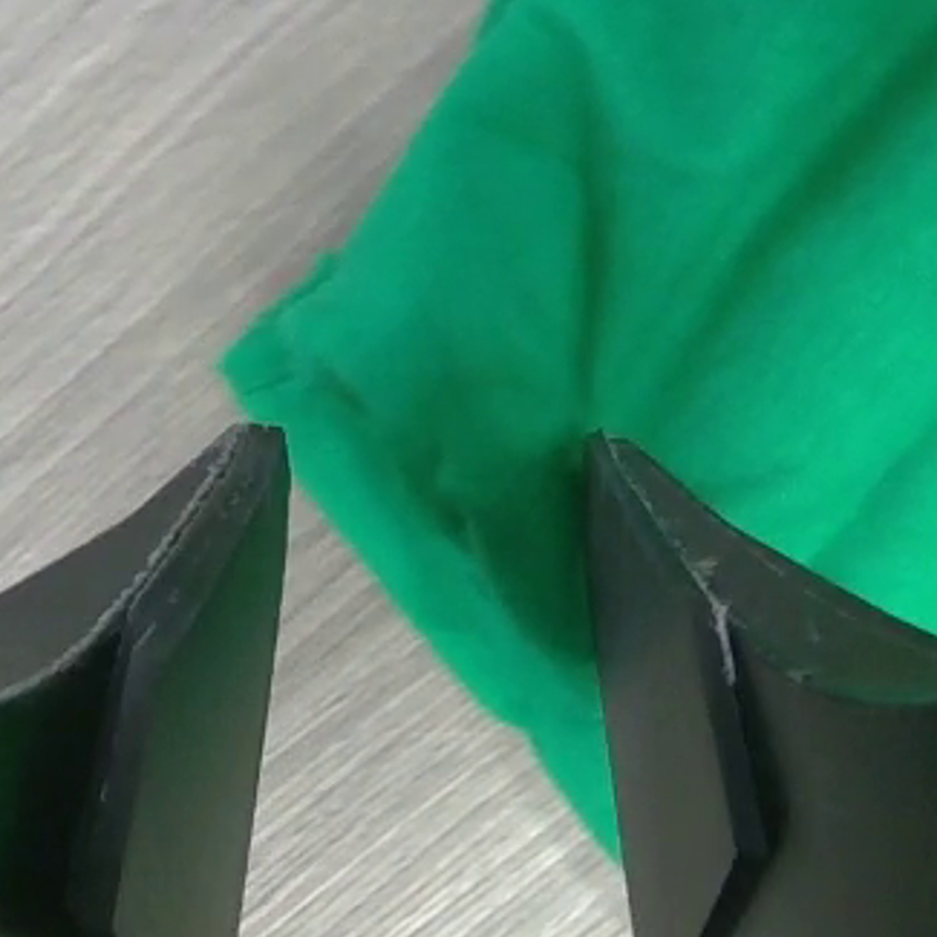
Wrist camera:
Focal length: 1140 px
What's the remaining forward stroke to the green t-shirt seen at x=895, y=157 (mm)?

42mm more.

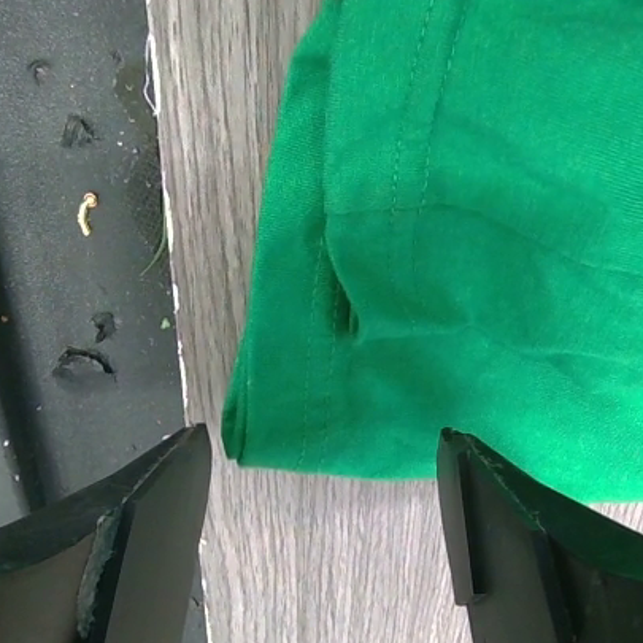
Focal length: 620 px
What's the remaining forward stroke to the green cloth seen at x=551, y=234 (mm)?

21mm more.

